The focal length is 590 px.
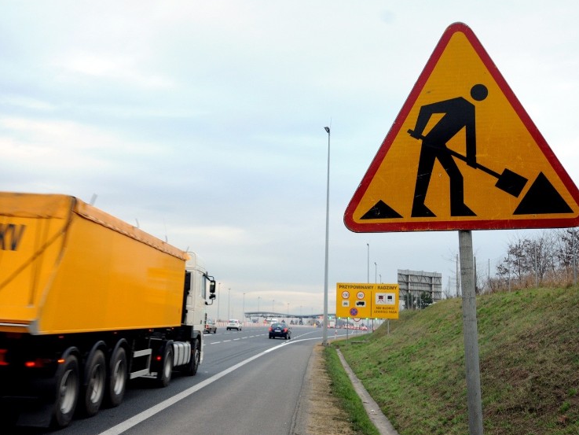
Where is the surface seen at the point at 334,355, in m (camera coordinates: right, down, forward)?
(2.22, 6.86, 29.33)

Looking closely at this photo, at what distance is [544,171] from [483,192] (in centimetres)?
37

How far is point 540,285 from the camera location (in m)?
18.2

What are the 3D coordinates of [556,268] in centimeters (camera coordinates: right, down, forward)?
(850, 163, 1873)

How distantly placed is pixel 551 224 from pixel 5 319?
22.2 ft

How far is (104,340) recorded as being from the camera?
34.8ft

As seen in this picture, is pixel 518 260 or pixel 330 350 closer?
pixel 518 260

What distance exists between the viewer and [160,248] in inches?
508

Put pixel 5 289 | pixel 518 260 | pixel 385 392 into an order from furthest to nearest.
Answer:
pixel 518 260 → pixel 385 392 → pixel 5 289

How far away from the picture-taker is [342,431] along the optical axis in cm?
941

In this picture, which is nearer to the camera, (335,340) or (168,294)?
(168,294)

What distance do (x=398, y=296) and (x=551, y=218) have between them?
121 feet

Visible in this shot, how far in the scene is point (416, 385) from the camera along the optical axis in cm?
1323

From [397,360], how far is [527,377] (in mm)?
11517

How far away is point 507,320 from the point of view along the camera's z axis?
1396 cm

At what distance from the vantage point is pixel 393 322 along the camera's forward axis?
44855mm

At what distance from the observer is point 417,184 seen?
355 cm

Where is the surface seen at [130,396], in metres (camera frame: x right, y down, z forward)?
(-3.37, 3.77, 12.55)

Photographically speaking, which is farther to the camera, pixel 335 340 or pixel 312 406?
pixel 335 340

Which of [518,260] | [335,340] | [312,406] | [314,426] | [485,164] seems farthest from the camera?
[335,340]

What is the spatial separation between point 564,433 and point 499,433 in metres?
1.18

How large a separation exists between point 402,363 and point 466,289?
1599 centimetres

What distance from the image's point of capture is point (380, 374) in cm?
1875
